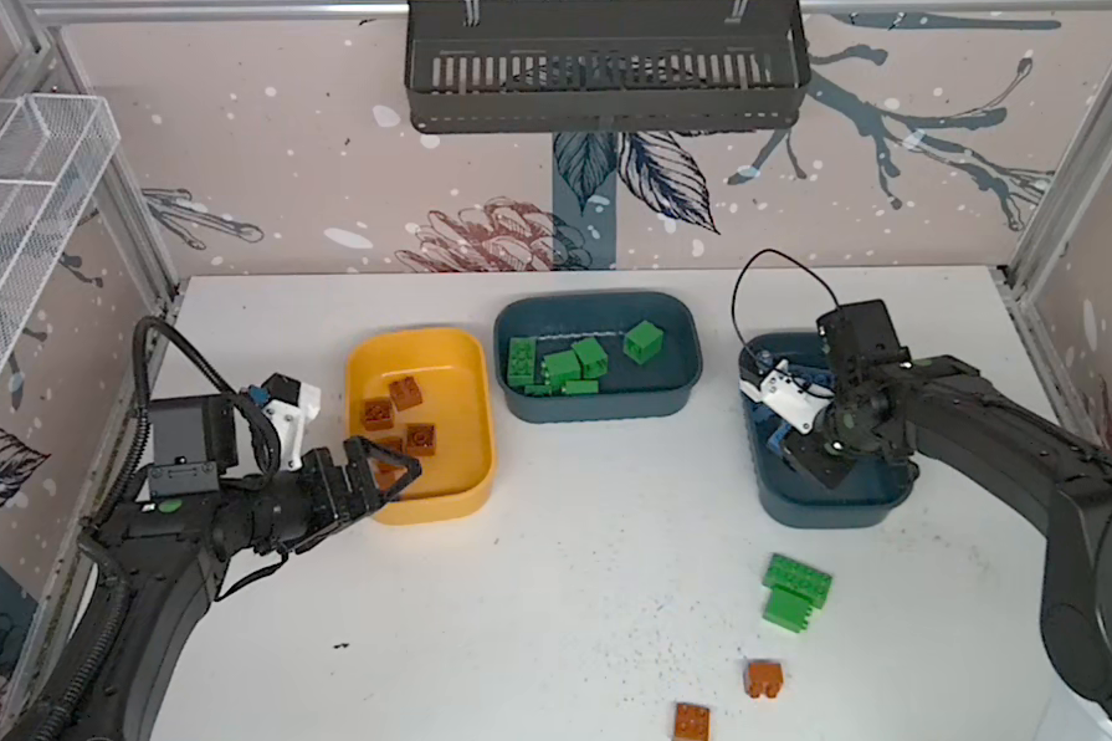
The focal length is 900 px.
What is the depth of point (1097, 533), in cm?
51.2
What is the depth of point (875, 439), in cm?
79.8
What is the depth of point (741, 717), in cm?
86.4
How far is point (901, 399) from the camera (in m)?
0.709
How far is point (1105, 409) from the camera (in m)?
1.112
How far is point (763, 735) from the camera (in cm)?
85.3
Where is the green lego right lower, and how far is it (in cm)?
(785, 609), 92.6 cm
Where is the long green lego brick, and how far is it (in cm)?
(522, 349), 114.4 cm
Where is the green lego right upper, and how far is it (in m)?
(795, 577), 0.942 m
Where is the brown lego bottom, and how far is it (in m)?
(692, 724), 0.840 m
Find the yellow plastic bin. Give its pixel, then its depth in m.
(425, 393), 1.109 m
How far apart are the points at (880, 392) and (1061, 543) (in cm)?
21.8
